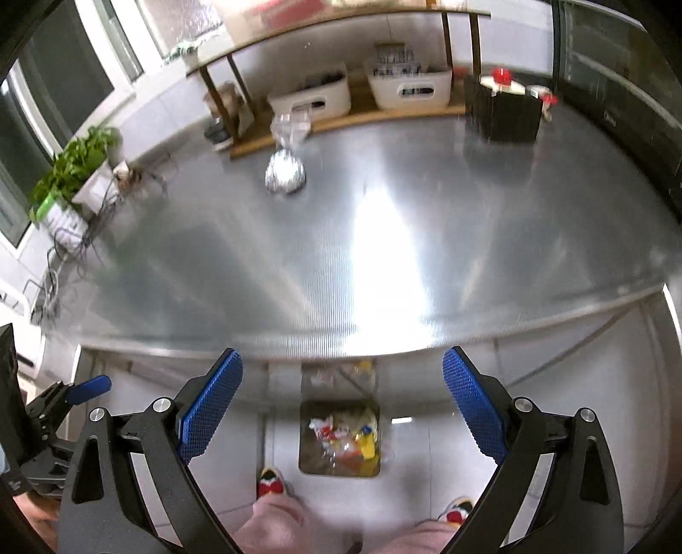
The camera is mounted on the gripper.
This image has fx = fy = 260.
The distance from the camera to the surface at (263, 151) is 39.6 centimeters.
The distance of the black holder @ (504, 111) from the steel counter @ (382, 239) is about 25.6 centimeters.
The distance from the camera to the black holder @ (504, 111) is 24.1 centimeters.
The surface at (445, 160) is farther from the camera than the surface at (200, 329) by 4.9 centimeters.
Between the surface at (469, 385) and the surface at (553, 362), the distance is 56.5 centimeters.
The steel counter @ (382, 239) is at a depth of 23.4 centimeters.
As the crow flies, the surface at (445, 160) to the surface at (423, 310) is 20.2 centimeters.
